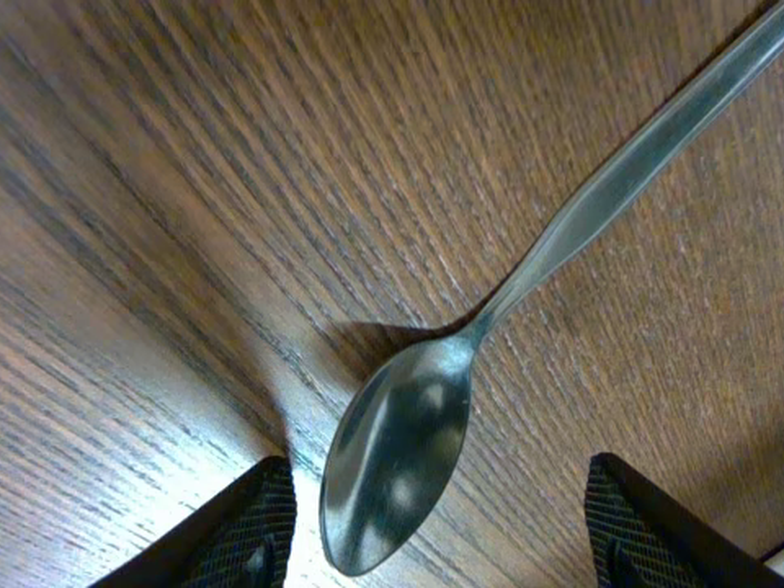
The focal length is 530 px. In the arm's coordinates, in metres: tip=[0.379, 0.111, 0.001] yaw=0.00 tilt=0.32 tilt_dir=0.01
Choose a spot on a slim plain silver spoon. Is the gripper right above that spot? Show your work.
Slim plain silver spoon: at (404, 422)
Going straight down, the gripper lands at: (432, 467)
Error right in the image ≈ -0.005 m
Error up in the image ≈ 0.012 m
Image right, in the arm's axes = (cos(yaw), sin(yaw)) = (cos(0.00), sin(0.00)) = (1.000, 0.000)
Image up, in the arm's axes = (-sin(yaw), cos(yaw)) = (0.000, 1.000)
Move = error right * image right + error up * image up = -0.005 * (1.000, 0.000) + 0.012 * (0.000, 1.000) = (-0.005, 0.012) m
Target = tip + move = (0.379, 0.111) + (-0.005, 0.012) = (0.374, 0.123) m
Length of the move = sqrt((-0.005)^2 + 0.012^2) = 0.013 m
Lined up (within 0.02 m)? 0.013 < 0.02, so yes
